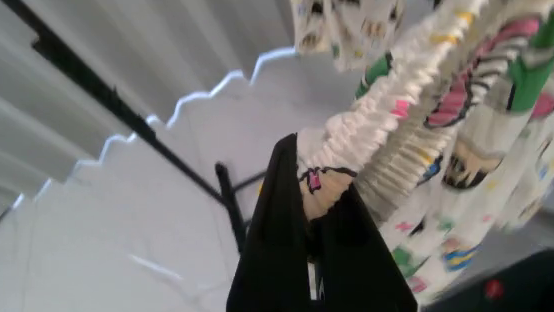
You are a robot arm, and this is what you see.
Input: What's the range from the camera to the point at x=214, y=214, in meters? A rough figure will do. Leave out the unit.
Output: 1.11
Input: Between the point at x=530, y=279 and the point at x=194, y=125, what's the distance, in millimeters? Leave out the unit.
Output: 1160
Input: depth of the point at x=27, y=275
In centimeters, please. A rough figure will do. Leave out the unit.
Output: 122
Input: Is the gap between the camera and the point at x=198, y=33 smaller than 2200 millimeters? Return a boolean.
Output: True
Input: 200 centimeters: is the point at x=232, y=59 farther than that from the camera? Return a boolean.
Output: False
